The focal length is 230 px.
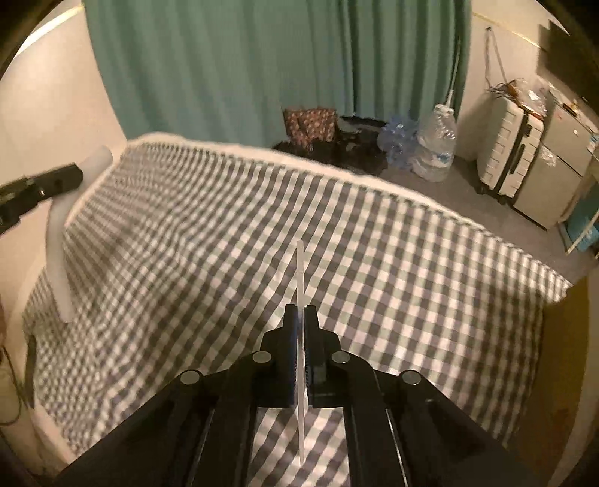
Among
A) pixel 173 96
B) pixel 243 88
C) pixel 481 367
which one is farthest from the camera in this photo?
pixel 243 88

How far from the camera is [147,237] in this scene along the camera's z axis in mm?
276

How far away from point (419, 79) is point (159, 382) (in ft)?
6.267

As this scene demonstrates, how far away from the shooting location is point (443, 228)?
214 millimetres

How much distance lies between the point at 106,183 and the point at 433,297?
65.3 centimetres

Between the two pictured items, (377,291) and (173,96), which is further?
(173,96)

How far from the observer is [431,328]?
170 mm

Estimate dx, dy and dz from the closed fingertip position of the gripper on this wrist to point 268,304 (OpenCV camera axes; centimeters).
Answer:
(-2.9, 1.2, 7.9)

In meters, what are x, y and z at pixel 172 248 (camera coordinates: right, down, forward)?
(-0.158, -0.004, 0.258)

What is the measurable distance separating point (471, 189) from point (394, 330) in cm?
143.4

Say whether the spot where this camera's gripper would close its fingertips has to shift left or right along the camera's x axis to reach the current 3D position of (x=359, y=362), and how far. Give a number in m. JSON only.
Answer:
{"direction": "right", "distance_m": 0.020}

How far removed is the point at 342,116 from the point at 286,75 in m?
0.764

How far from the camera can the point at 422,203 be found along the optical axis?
0.782ft

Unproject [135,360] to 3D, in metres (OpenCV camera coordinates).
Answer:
(-0.175, 0.117, 0.182)

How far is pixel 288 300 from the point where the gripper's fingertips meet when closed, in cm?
7.9

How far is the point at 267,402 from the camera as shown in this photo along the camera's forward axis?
0.067 m

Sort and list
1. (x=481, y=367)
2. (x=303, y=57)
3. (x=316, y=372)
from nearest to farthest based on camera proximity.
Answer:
(x=316, y=372)
(x=481, y=367)
(x=303, y=57)

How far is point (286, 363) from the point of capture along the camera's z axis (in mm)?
78

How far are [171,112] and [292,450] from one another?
0.947 meters

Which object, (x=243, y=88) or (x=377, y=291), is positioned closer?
(x=377, y=291)

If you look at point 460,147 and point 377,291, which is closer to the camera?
point 377,291

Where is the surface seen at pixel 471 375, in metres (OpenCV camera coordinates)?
(0.150, 0.108, 0.138)

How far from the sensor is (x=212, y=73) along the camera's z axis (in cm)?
65.7

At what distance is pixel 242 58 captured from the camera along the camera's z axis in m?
0.724

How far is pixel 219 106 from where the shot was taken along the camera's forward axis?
77.7cm

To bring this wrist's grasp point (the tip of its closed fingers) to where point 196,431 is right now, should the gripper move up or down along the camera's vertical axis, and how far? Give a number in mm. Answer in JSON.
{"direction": "down", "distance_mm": 17}

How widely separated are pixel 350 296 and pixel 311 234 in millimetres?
78
